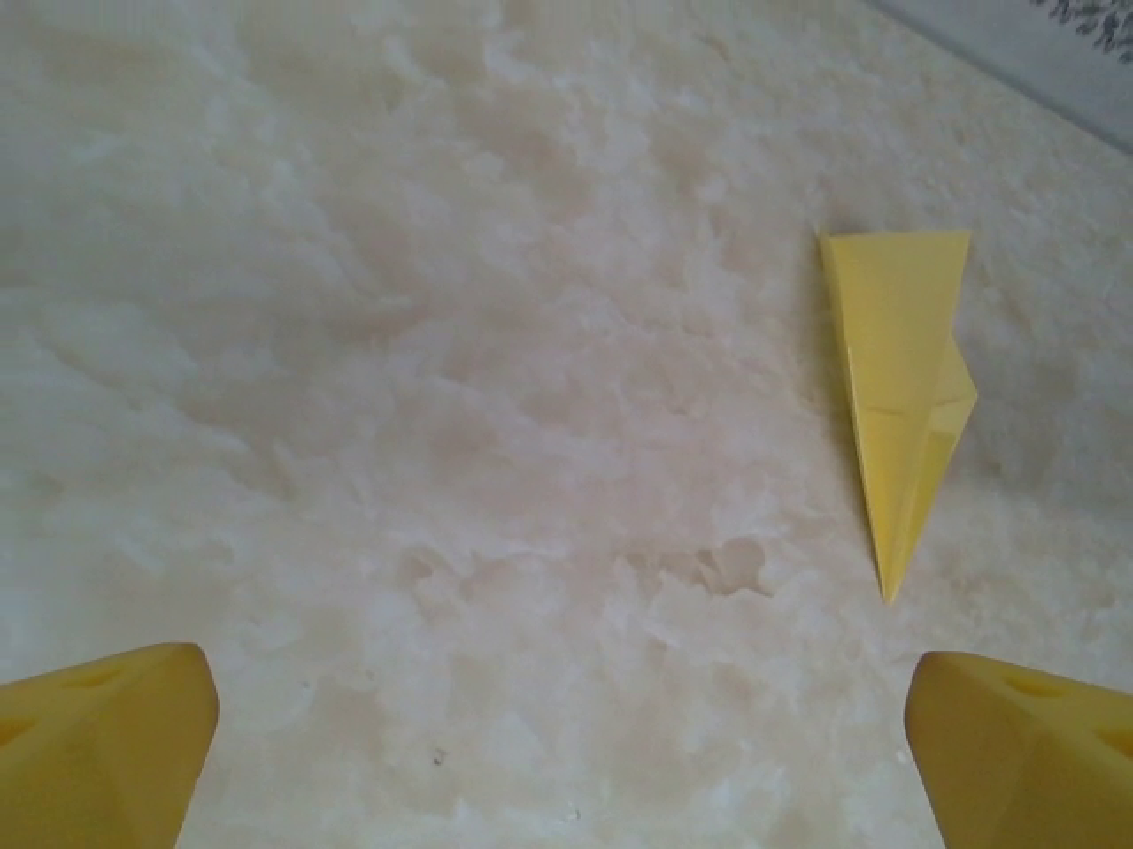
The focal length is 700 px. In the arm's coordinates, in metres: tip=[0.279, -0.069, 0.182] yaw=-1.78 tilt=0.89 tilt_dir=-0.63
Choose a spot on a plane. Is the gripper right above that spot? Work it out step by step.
Plane: pixel (903, 381)
Where the gripper would land: (334, 674)
Error right in the image ≈ 0.264 m
Error up in the image ≈ 0.145 m
Image right, in the arm's axes = (cos(yaw), sin(yaw)) = (cos(-1.78), sin(-1.78)) = (-0.208, -0.978)
Image up, in the arm's axes = (-sin(yaw), cos(yaw)) = (0.978, -0.208)
Move = error right × image right + error up × image up = 0.264 × (-0.208, -0.978) + 0.145 × (0.978, -0.208) = (0.087, -0.288) m
New position = tip + move = (0.279, -0.069) + (0.087, -0.288) = (0.366, -0.357) m
Distance to move = √(0.087² + (-0.288)²) = 0.301 m
Lined up (within 0.02 m)? 0.301 ≥ 0.02, so no
